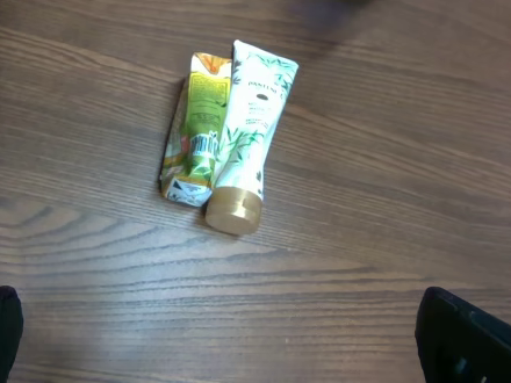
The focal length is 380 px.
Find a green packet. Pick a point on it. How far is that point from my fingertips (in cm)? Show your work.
Where the fingertips would meet: pixel (209, 308), depth ≈ 9.5 cm
Green packet: pixel (192, 150), depth ≈ 31.1 cm
Forward = object depth − fingertip depth = 31.1 − 9.5 = 21.6 cm
Right of the fingertips ≈ -1.6 cm
Down from the fingertips ≈ -5.4 cm
Total distance = √(forward² + right² + down²) = √(21.6² + (-1.6)² + (-5.4)²) = 22.3 cm
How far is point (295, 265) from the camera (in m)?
0.368
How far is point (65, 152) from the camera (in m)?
0.341
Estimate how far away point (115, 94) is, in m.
0.371
